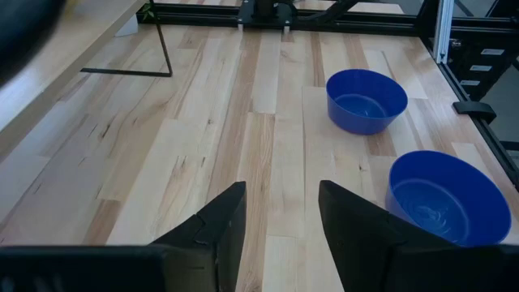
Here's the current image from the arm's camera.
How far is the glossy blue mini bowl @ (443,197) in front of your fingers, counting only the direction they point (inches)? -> 7.6 in.
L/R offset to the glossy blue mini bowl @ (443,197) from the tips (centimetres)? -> Right: 22.2 cm.
